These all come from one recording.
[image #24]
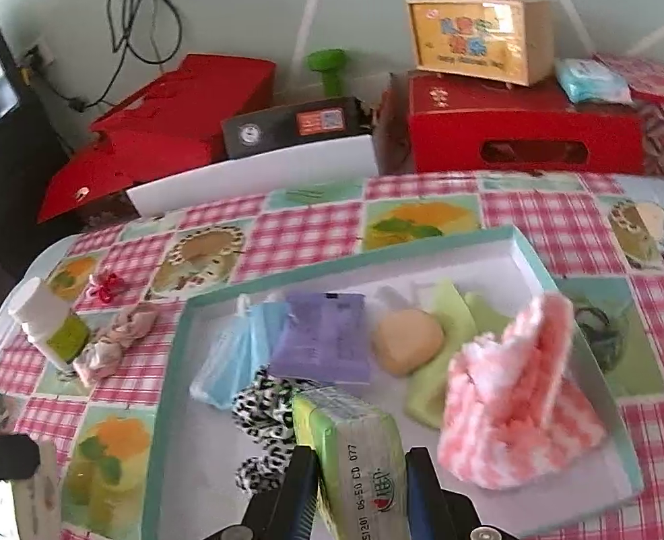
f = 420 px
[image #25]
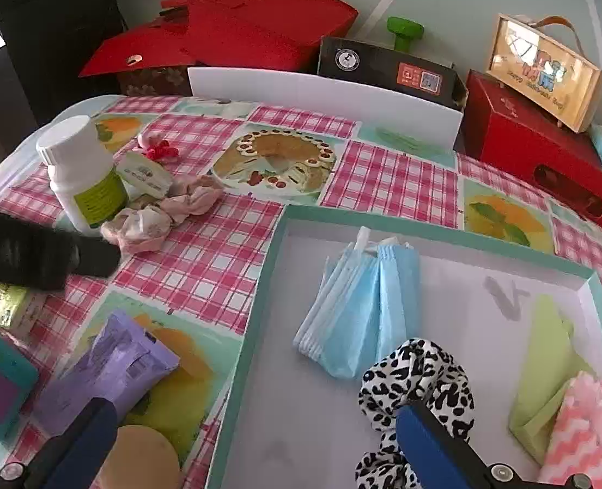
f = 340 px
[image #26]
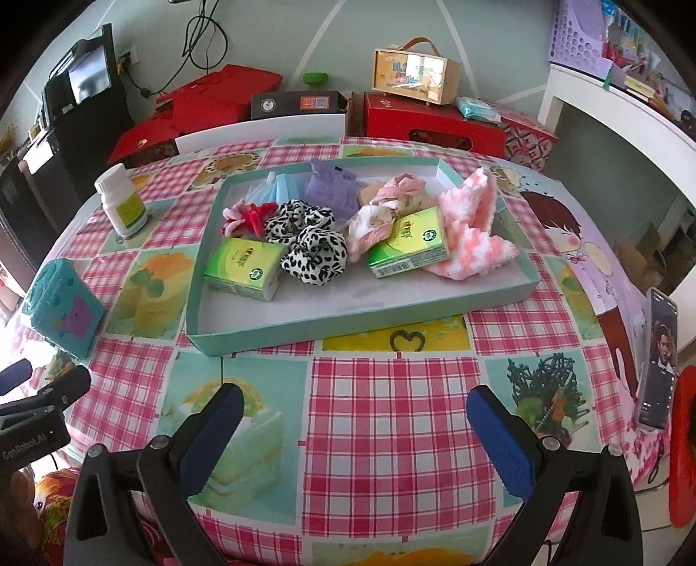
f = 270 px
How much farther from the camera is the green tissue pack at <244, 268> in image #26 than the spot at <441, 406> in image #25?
6.5 centimetres.
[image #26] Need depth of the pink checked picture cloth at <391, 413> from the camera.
Around 16.5 centimetres.
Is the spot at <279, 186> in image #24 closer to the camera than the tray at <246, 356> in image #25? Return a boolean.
False
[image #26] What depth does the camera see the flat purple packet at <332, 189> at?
Around 26.2 centimetres.
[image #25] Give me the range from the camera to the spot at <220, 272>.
Around 23.7 centimetres.
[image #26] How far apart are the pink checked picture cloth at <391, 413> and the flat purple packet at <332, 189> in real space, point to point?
Around 22.2 centimetres.
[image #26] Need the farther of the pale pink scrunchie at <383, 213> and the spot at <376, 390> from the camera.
The pale pink scrunchie at <383, 213>.
